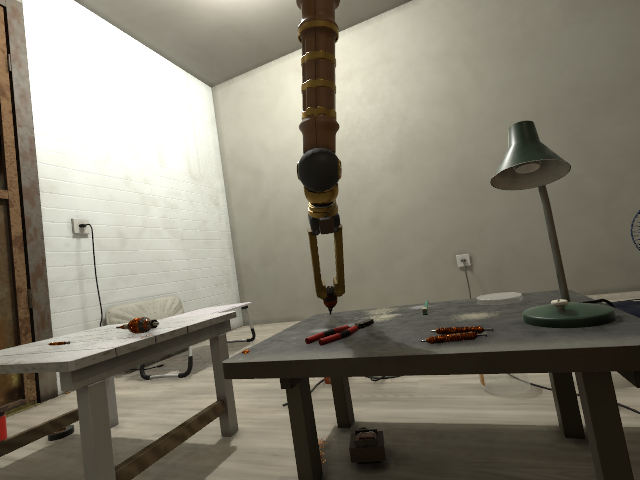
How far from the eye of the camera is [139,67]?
245.5 centimetres

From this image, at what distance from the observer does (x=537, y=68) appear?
7.188 ft

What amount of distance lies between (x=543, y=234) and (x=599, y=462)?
2004 millimetres

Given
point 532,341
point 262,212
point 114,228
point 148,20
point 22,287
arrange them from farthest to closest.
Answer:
point 262,212 → point 148,20 → point 114,228 → point 22,287 → point 532,341

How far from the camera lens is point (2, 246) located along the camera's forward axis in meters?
1.565

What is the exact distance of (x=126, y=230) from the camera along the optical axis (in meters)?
2.130

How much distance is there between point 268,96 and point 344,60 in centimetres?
73.5

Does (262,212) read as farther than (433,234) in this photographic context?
Yes

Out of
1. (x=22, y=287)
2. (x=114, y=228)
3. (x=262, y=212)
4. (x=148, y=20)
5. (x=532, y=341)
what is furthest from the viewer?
(x=262, y=212)

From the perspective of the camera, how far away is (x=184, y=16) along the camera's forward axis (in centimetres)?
232.6

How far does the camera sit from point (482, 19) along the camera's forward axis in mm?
2320

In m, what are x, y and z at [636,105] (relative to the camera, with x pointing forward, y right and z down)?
(1.994, 1.898, -0.807)

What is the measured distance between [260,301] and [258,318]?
15.5 centimetres

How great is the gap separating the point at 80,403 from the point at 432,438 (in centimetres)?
74.5

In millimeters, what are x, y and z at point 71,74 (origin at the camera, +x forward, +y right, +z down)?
(1975, -1476, -983)

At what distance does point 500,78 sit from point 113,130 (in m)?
2.611

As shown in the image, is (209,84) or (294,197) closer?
(294,197)

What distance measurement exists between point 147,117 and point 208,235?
3.268 ft

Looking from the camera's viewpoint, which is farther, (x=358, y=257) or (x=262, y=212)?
(x=262, y=212)

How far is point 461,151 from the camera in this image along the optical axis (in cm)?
236.2

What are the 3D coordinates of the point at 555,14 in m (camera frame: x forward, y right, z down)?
(2.156, 1.527, -1.462)

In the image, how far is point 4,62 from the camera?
167.9cm

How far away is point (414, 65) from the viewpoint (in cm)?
249.3
